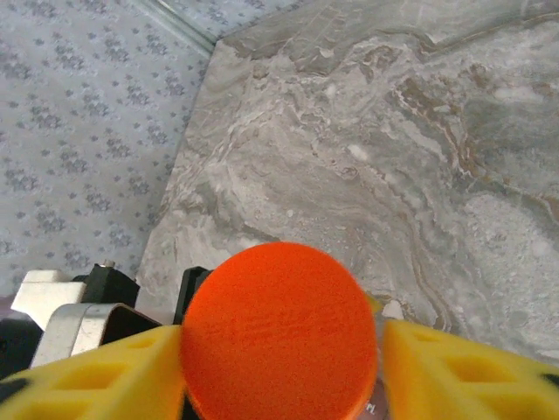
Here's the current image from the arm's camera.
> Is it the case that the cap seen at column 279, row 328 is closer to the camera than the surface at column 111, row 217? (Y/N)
Y
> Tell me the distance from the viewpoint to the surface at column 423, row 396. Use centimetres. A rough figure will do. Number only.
7
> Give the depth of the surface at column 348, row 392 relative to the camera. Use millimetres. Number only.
77
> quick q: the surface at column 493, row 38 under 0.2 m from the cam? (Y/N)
N
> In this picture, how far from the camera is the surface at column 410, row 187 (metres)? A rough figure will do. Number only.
0.34
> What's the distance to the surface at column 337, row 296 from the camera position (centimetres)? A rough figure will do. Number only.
9
